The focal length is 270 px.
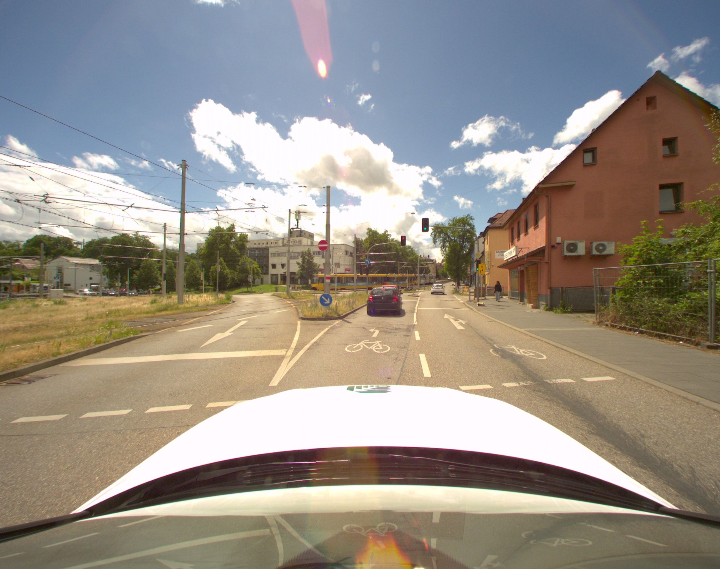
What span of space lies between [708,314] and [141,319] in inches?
754

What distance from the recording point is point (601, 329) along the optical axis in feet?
27.1

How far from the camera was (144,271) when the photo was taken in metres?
76.6

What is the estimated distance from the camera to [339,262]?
79479 millimetres

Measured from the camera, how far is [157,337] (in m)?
8.08

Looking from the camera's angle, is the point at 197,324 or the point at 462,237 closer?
the point at 197,324

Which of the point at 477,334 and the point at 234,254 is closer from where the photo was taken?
the point at 477,334

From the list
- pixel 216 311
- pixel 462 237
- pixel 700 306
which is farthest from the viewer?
pixel 462 237

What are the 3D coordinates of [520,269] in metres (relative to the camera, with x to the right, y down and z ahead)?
(11.08, -0.94, 19.18)

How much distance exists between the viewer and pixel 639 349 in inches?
231

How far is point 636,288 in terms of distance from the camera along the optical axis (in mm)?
8156

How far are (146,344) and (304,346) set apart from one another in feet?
14.2

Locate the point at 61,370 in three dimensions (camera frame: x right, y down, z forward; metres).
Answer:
(-5.77, 1.64, 5.11)

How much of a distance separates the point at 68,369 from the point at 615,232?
20.2 metres

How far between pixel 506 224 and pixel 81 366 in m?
25.6

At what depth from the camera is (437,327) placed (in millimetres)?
9563

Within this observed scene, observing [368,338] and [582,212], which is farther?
[582,212]

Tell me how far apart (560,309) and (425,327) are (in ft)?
26.0

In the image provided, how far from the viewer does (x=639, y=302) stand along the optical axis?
7.83 m

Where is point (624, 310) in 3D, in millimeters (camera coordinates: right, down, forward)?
(8012, 837, 8330)

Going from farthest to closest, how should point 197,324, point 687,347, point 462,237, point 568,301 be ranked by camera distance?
point 462,237, point 568,301, point 197,324, point 687,347

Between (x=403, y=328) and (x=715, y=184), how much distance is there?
10.1 metres

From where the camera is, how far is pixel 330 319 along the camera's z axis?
38.2 feet
